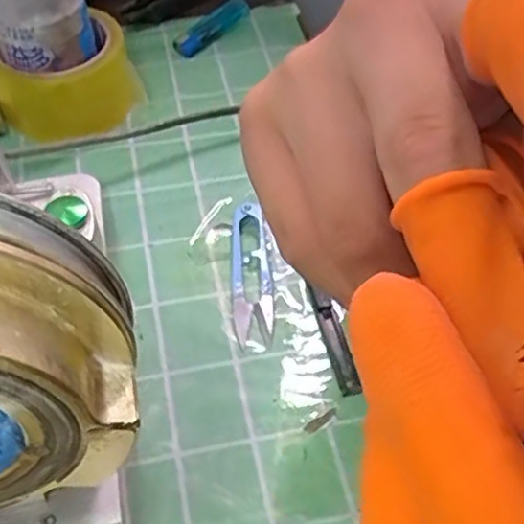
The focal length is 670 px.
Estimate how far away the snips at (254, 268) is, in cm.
39.7
